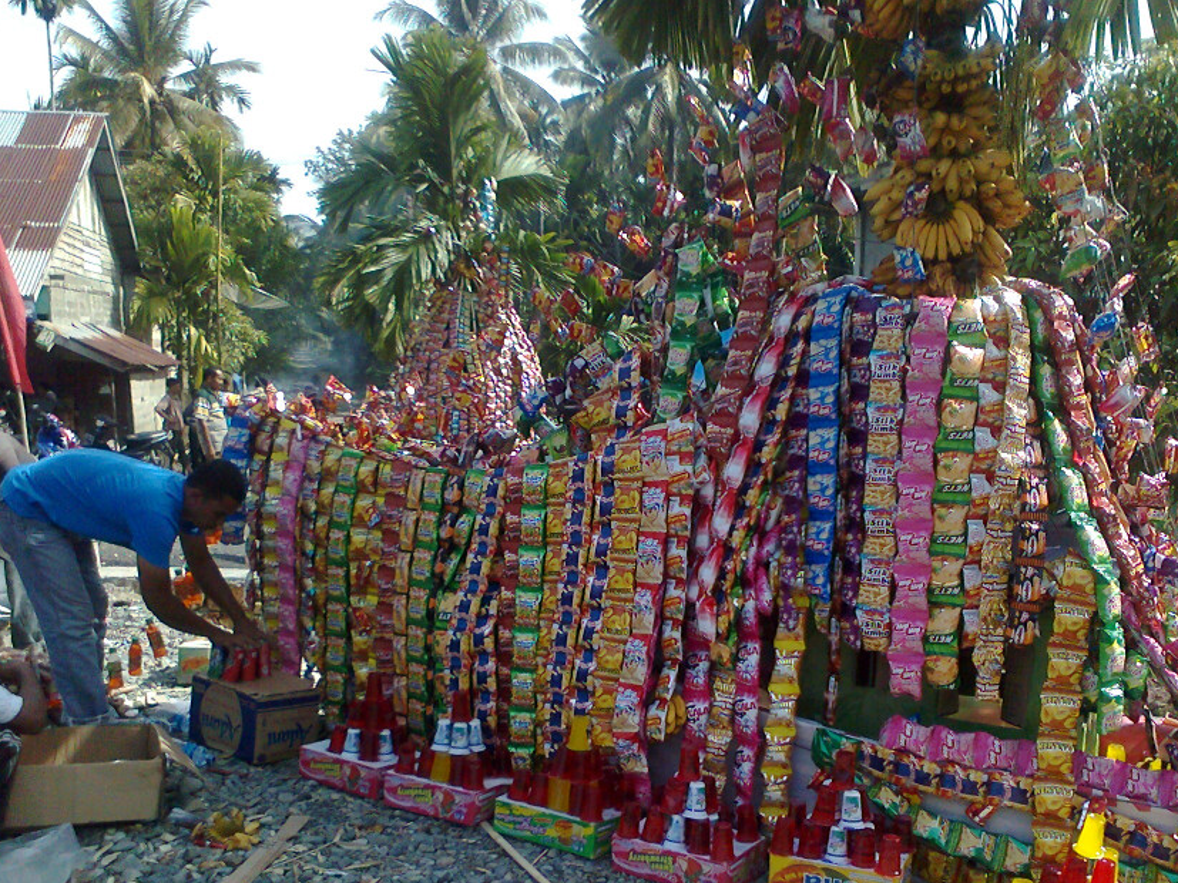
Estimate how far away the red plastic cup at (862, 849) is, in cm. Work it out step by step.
Edges: (870, 824), (869, 869)
True span ≈ 15.3 cm
Span in pixels = √((870 − 869)² + (869 − 824)²) = 45 px
Focal length ≈ 1060 px
Depth = focal length × true span ÷ span in pixels = 1060 × 15.3 ÷ 45 = 360.4 cm
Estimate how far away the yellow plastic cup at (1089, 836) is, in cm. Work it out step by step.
Edges: (1101, 813), (1084, 858)
True span ≈ 15.6 cm
Span in pixels = √((1101 − 1084)² + (858 − 813)²) = 48 px
Depth = focal length × true span ÷ span in pixels = 1060 × 15.6 ÷ 48 = 344.5 cm
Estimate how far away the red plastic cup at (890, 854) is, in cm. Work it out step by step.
Edges: (890, 833), (887, 876)
True span ≈ 14.7 cm
Span in pixels = √((890 − 887)² + (876 − 833)²) = 43 px
Depth = focal length × true span ÷ span in pixels = 1060 × 14.7 ÷ 43 = 362.4 cm
